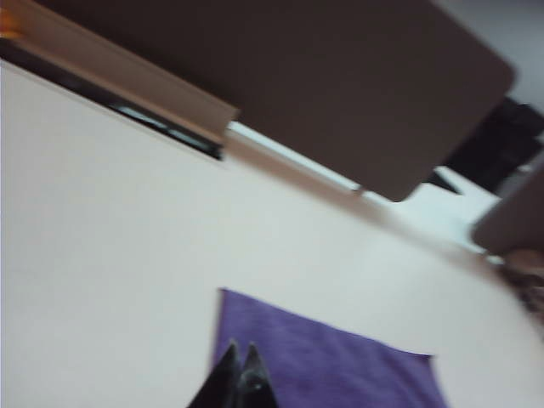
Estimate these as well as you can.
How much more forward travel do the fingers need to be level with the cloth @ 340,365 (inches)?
7.9 in.

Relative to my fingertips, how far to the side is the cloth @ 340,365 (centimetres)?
Right 6.9 cm.

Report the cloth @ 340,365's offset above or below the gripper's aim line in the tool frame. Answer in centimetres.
Down 25.5 cm.

